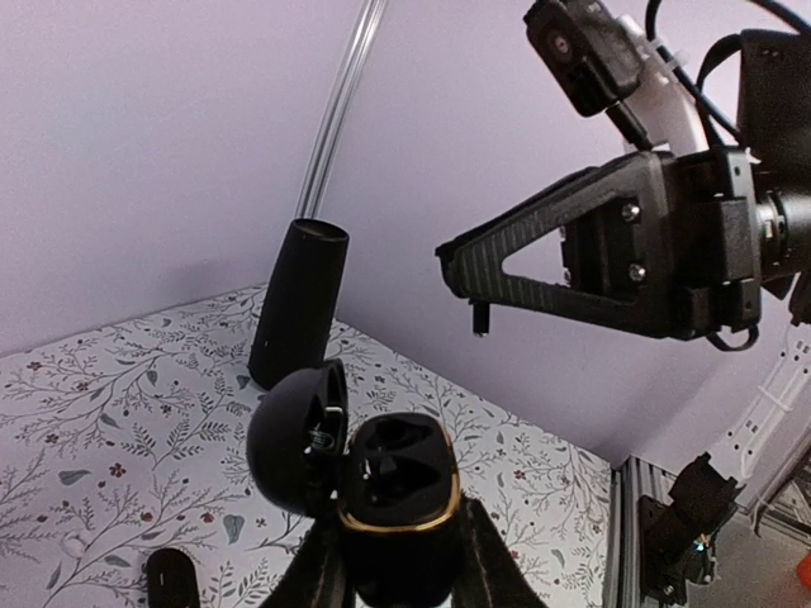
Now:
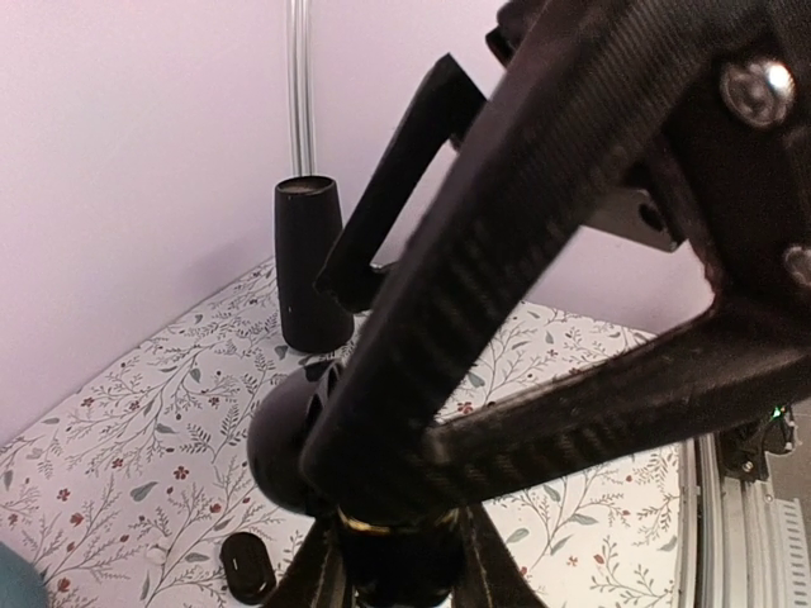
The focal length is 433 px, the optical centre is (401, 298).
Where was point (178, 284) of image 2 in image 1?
[157, 282]
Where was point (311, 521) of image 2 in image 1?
[244, 555]
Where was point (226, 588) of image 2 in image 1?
[144, 601]
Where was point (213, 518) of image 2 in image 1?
[142, 526]
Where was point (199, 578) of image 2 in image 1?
[116, 583]
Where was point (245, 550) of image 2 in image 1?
[173, 567]
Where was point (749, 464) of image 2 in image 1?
[670, 588]
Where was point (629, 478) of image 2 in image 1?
[557, 581]
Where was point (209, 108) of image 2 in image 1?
[245, 123]
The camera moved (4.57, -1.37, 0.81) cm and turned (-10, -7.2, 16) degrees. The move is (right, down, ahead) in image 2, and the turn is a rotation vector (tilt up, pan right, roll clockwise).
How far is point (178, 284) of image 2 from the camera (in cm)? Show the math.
Match in image 1: (157, 282)
Lens distortion: too large to triangulate
Estimated depth ≈ 59.8 cm
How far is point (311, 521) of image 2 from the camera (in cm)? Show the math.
Match in image 1: (244, 555)
Lens distortion: too large to triangulate
Estimated depth ≈ 34.3 cm
